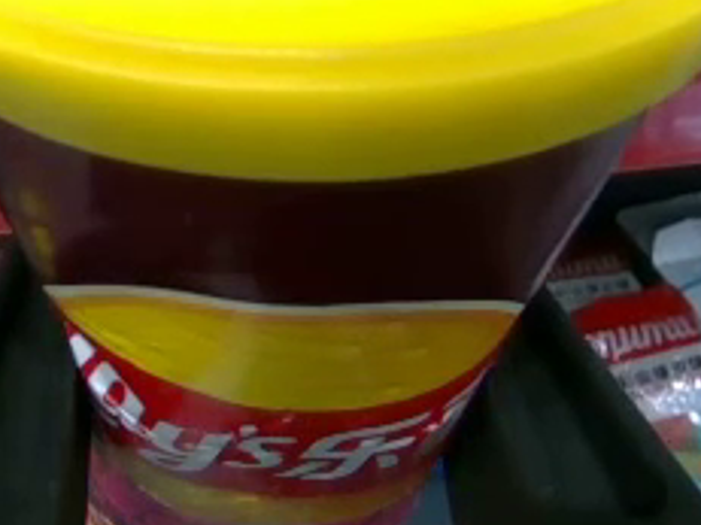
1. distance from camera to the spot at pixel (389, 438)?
8.5 centimeters
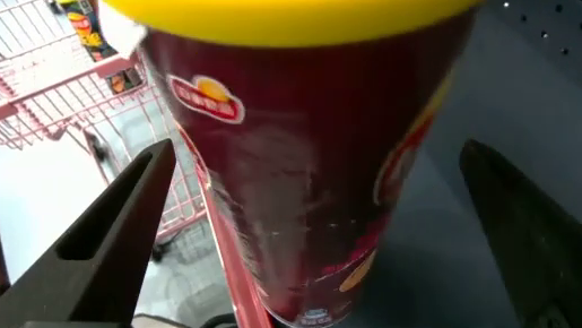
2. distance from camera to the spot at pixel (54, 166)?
143.6 centimeters
